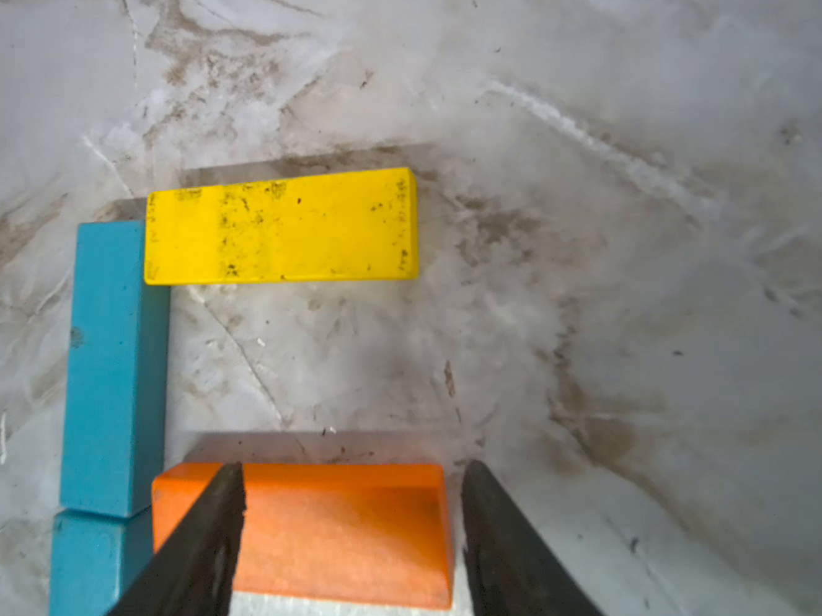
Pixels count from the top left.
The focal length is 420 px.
- In the image from the wrist camera, what shift lines the gripper up on the orange block at 320,537? Report lengths in inches.
- 0.4 inches left, then 1.1 inches down
- how far is the hand from the blue column at 114,362 at the finger tips
Report lengths in inches.
- 3.5 inches
- In gripper-forward terms, how far away is the orange block at 320,537 from the tips? Report lengths in inches.
- 0.2 inches
